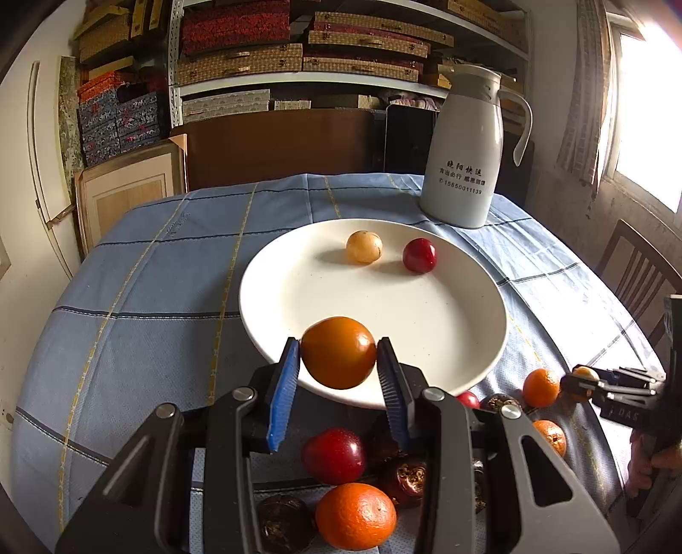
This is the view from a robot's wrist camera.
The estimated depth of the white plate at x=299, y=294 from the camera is 26.1 cm.
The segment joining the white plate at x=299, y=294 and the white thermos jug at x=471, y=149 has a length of 35.5 cm.
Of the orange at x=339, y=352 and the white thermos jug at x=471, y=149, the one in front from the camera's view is the orange.
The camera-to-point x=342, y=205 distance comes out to 46.3 cm.
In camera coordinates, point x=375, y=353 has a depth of 11.8 cm.
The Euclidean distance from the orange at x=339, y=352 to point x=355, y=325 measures 1.7 cm.
